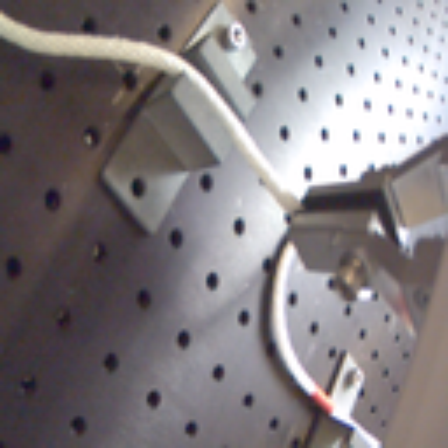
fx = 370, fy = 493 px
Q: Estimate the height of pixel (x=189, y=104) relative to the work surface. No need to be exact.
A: Approximately 1 inch
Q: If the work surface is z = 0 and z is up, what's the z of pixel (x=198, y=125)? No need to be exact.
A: Approximately 1 inch
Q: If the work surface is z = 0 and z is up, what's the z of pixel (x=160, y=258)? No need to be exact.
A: Approximately 0 inches
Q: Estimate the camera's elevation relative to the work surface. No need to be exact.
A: Approximately 6 inches
